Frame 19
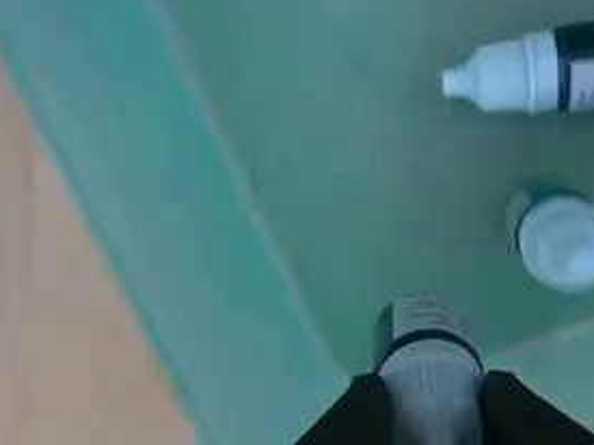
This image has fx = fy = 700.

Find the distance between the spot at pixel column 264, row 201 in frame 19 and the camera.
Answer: 7 inches
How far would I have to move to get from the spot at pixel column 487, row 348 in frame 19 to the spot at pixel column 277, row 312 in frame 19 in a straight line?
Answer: 2 inches
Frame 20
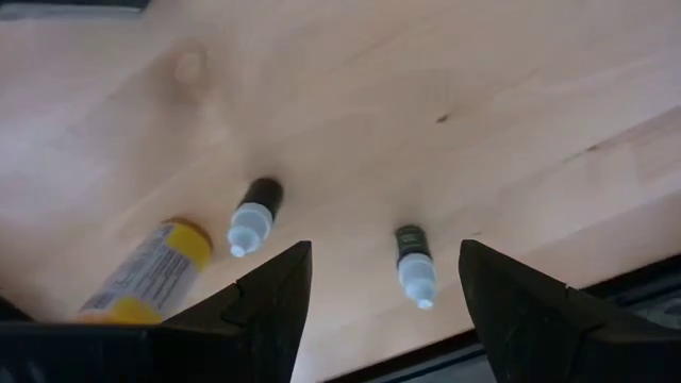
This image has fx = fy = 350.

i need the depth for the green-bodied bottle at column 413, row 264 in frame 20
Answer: 6 inches
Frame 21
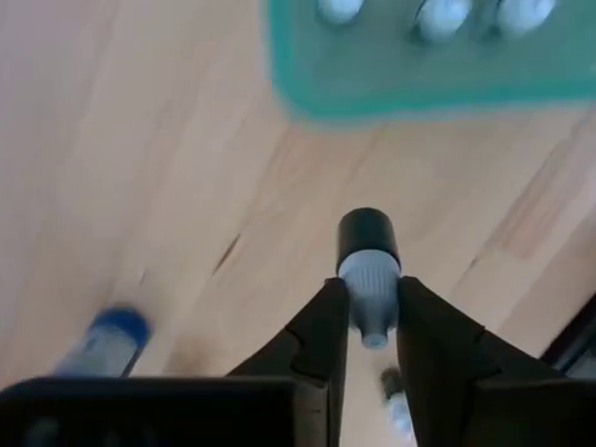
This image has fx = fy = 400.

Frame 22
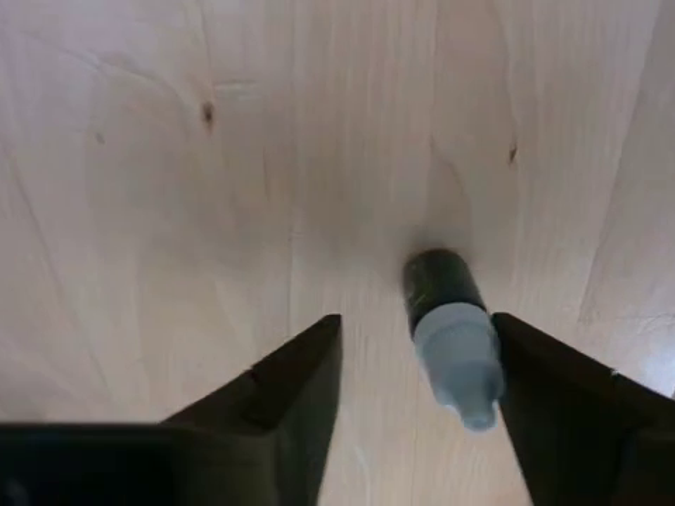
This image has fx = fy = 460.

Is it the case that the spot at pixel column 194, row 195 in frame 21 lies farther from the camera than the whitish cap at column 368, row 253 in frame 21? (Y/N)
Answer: Y
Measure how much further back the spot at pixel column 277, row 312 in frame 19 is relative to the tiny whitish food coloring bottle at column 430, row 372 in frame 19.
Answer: 4 inches
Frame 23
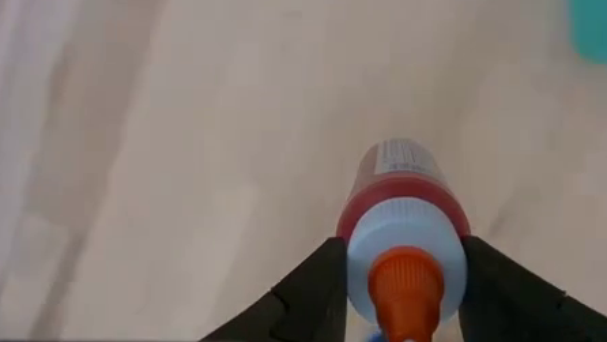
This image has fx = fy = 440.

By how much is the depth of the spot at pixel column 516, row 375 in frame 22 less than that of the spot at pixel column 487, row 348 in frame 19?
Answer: 4 inches
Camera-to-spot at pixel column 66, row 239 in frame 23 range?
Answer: 12 inches
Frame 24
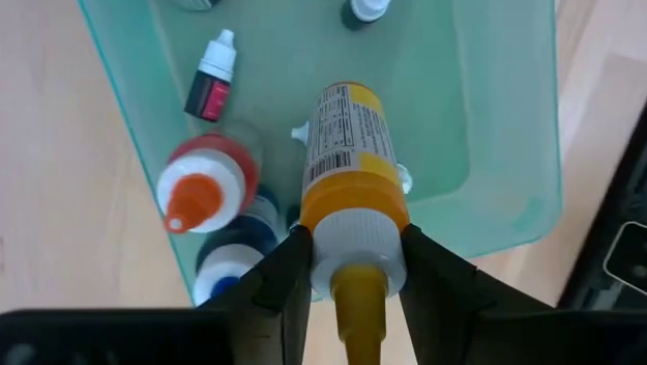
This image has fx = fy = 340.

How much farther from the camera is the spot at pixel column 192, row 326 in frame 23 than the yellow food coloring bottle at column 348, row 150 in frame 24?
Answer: 7 inches
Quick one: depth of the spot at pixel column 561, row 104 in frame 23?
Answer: 9 inches
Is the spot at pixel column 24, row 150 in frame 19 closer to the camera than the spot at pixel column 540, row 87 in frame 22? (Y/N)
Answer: N
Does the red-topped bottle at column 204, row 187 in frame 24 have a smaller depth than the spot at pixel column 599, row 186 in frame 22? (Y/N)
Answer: N
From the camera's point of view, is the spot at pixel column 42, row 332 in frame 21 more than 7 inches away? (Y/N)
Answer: Y
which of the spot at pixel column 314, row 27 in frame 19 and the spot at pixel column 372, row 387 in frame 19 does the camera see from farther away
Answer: the spot at pixel column 314, row 27 in frame 19
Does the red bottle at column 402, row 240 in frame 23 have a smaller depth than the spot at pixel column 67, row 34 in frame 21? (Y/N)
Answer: Y
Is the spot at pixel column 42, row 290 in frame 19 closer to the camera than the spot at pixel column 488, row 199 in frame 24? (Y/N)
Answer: Y
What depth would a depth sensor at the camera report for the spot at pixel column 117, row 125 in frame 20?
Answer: 6 inches
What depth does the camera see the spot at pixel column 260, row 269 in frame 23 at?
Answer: 11 inches
